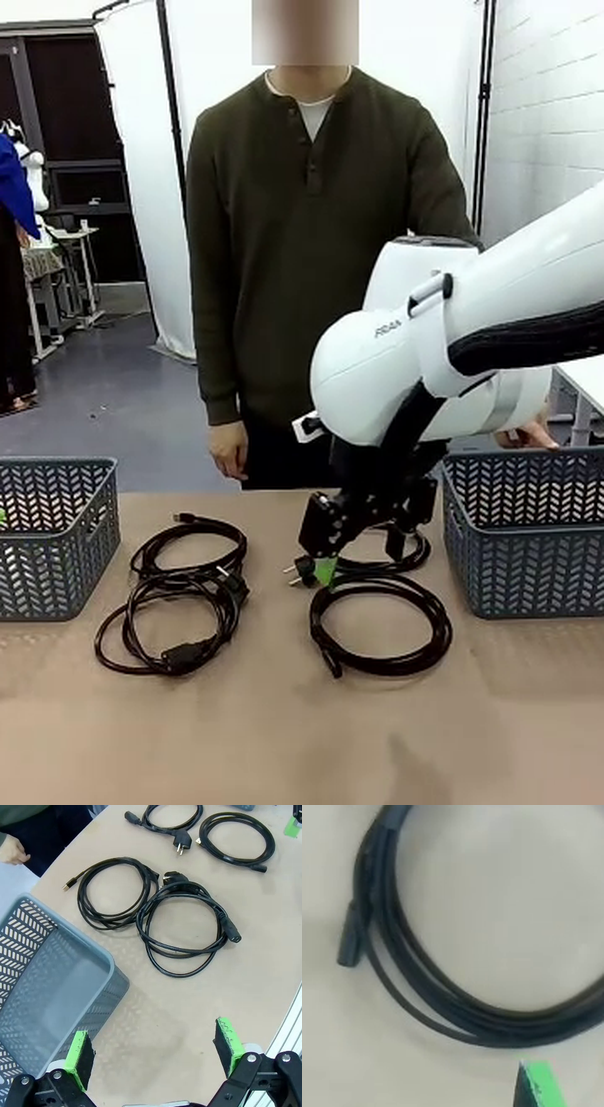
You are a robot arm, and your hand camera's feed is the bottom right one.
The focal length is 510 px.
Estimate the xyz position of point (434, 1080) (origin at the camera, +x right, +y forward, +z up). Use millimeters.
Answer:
(-11, 285, -70)

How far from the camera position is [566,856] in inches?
9.91

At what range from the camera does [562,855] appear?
0.825 ft

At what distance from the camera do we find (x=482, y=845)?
0.823 ft

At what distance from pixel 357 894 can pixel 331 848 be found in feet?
0.100

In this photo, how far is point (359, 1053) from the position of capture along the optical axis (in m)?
0.281

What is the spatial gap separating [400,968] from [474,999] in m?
0.042

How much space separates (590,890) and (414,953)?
0.313 feet

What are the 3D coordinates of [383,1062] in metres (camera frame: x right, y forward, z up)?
(-0.040, 0.282, -0.059)

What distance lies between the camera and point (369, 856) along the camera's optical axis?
0.241 meters

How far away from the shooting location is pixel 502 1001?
0.892 feet

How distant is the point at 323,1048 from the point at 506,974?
0.110 m

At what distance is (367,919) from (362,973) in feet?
0.106

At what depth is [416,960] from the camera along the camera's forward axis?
257mm

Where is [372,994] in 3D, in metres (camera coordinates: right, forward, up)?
(-0.043, 0.271, -0.020)

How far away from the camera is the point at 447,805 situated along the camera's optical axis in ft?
0.806

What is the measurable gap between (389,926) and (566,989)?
9.9 centimetres

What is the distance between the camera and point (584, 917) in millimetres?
260
